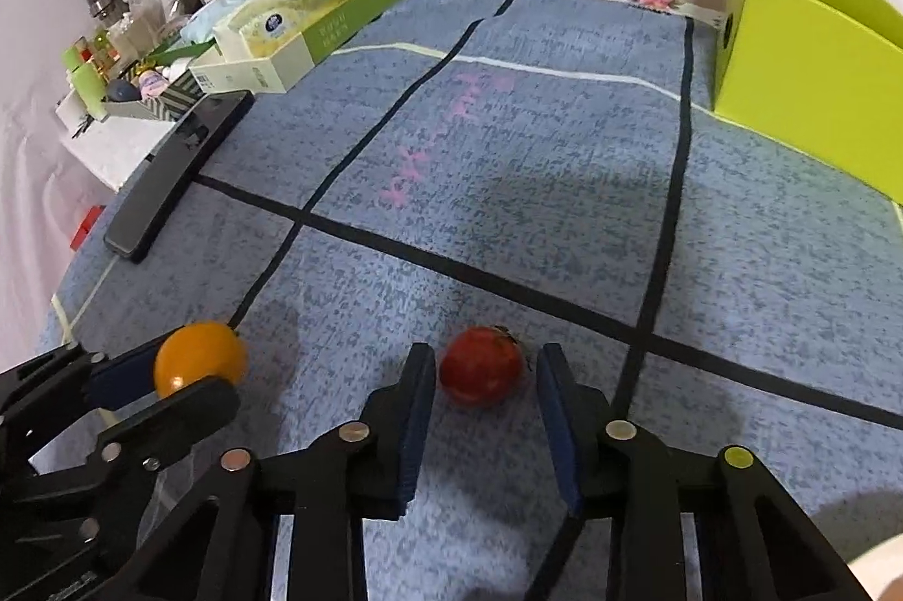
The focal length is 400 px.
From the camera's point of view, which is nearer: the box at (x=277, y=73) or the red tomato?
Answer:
I'd say the red tomato.
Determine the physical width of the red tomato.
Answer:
2.7 cm or so.
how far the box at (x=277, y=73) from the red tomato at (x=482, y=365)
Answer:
Just about 26.5 cm.
